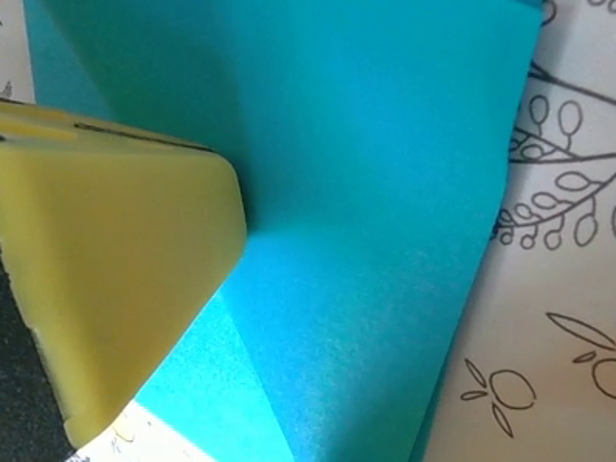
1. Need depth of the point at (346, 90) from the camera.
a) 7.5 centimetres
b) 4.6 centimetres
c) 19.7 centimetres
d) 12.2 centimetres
a
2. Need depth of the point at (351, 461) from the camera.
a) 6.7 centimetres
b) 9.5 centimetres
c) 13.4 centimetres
b
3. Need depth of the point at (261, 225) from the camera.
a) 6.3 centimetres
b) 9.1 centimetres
b
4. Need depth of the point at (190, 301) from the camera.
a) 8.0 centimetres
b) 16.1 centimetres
a
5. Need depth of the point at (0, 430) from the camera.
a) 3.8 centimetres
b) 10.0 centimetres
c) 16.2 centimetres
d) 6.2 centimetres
d
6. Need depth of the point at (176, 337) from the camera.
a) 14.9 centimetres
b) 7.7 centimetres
b
